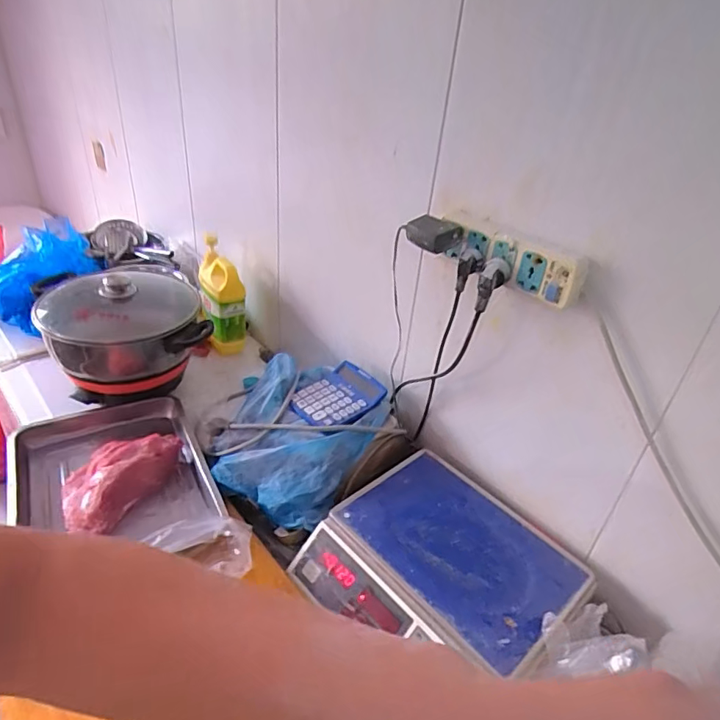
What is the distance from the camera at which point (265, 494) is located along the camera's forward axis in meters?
0.817

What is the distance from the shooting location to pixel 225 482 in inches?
33.11

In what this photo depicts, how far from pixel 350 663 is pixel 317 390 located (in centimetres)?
69.3

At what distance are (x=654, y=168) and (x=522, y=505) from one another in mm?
519

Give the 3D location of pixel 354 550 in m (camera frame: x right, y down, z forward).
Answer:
(-0.008, 0.276, 0.741)

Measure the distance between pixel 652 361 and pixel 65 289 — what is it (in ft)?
3.293

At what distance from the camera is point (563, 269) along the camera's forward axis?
60.9 centimetres

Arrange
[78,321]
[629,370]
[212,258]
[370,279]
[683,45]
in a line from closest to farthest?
[683,45], [629,370], [78,321], [212,258], [370,279]

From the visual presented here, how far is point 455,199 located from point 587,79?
9.38 inches

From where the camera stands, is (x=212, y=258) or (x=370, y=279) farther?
(x=370, y=279)

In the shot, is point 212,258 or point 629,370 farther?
point 212,258

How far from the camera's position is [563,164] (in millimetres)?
599

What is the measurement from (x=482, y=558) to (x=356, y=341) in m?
0.842

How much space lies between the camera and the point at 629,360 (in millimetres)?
625

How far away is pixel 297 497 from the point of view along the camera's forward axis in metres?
0.801

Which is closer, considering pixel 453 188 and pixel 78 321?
pixel 453 188

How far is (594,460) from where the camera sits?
2.347ft

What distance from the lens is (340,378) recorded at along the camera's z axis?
94.9 cm

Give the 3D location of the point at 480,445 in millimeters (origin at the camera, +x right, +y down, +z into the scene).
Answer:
(205, 146, 874)

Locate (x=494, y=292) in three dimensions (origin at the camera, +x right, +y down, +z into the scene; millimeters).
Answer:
(181, -91, 687)

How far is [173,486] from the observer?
903 millimetres

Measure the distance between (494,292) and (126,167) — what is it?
1255 mm

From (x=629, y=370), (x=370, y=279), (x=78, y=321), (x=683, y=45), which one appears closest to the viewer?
(x=683, y=45)
